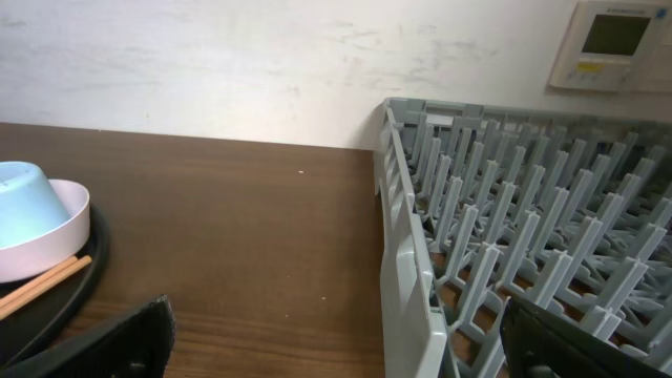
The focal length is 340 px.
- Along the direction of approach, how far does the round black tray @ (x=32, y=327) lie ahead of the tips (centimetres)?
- The round black tray is 12.7 cm ahead.
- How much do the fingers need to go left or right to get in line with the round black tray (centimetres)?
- Probably 24.3 cm left.
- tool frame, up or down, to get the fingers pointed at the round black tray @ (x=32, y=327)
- It's down.
